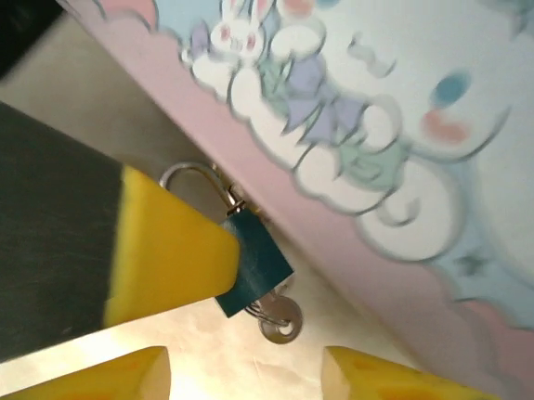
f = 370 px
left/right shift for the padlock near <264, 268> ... right by 0.006 meters
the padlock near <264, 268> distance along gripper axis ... 0.031 meters
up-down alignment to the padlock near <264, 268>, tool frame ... up by 0.009 meters
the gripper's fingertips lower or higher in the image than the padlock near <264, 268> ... lower
